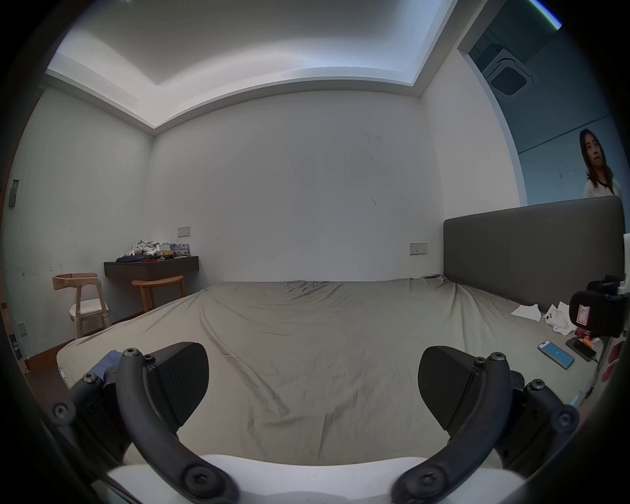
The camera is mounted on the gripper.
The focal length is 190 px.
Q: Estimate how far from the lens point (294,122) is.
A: approx. 56.9 in
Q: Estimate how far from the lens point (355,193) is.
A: approx. 57.3 in
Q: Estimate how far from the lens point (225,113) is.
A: approx. 58.0 in
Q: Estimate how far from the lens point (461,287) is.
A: approx. 40.1 in
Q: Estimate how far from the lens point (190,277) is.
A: approx. 62.6 in
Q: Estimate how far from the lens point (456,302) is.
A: approx. 31.0 in
